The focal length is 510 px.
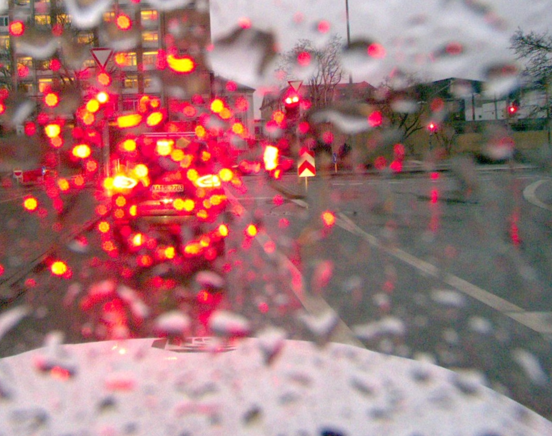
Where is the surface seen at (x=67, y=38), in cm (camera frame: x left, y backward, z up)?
(622, -1376, 524)

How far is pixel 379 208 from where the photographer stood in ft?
51.0

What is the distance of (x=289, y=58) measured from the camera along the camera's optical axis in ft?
59.2

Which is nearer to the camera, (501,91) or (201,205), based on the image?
(201,205)

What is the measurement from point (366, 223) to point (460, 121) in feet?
140

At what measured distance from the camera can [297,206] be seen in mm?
15709

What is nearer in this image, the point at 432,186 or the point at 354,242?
the point at 354,242

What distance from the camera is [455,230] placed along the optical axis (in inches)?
384

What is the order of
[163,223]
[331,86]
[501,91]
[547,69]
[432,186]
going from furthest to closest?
[547,69] > [501,91] > [432,186] > [331,86] > [163,223]

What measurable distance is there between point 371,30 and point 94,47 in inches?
323

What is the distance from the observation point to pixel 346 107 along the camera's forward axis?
1529 cm

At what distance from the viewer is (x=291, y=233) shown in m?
15.7

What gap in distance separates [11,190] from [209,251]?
26.5 meters

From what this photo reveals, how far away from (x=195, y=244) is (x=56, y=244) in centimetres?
212

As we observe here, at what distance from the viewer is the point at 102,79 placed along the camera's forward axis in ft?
47.3

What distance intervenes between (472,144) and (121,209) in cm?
5952

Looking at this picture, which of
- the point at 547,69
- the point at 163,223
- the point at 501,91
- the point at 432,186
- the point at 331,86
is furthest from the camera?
the point at 547,69

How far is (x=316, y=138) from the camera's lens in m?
15.5

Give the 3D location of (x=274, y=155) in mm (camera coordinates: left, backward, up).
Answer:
(109, -15550, 1897)

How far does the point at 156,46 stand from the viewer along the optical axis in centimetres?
1472

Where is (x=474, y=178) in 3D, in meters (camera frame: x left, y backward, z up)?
(-6.95, -19.87, 1.53)

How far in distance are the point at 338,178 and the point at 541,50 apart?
46.2 metres

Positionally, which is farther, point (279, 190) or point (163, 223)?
point (279, 190)
